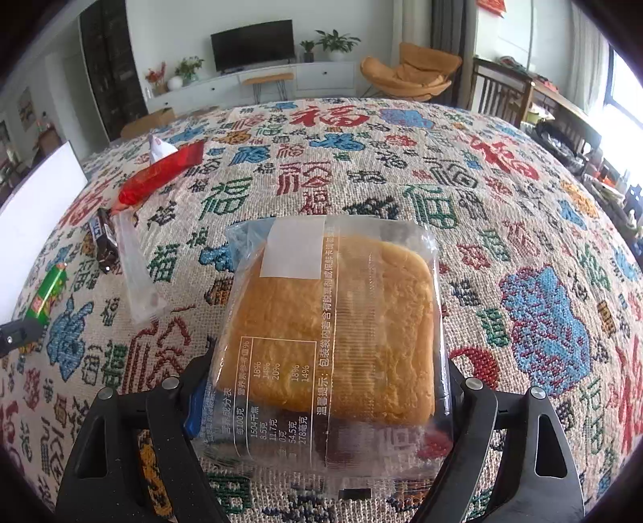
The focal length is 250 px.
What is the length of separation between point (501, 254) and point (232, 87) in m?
2.799

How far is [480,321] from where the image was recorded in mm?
120

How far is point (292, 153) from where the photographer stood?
24.8cm

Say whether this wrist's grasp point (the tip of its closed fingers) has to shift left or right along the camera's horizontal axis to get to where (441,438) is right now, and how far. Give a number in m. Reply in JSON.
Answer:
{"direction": "right", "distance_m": 0.038}

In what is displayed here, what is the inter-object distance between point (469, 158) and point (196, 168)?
12.75 inches

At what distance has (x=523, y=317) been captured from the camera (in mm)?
116

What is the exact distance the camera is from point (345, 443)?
0.061m

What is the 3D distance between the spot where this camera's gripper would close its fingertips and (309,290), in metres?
0.049

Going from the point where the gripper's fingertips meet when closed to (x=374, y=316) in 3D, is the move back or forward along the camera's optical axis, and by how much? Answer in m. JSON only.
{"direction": "back", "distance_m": 0.048}

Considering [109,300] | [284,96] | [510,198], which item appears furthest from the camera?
[284,96]

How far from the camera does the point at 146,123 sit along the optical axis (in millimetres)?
1843

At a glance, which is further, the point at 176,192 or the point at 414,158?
the point at 414,158

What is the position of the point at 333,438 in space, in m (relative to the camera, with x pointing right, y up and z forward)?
(0.005, -0.051, 0.061)

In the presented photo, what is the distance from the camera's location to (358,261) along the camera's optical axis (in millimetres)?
95

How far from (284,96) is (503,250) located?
2657mm

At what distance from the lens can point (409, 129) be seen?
0.964 ft

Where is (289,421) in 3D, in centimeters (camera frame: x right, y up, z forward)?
(-0.9, -4.6, 6.4)

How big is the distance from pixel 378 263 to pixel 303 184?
0.135m

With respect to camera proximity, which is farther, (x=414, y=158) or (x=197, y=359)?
(x=414, y=158)

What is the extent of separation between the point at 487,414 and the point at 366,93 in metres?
2.765

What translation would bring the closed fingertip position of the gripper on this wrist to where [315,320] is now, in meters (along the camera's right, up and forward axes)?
(-0.002, 0.019, -0.048)

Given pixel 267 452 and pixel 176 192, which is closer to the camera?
pixel 267 452

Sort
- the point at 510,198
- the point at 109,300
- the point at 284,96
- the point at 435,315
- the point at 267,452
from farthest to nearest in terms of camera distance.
1. the point at 284,96
2. the point at 510,198
3. the point at 109,300
4. the point at 435,315
5. the point at 267,452

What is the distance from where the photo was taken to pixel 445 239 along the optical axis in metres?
0.162

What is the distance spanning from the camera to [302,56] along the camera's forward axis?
6.247ft

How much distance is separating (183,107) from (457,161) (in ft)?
9.755

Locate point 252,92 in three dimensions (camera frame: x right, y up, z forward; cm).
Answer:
(-68.5, 179.9, 204.7)
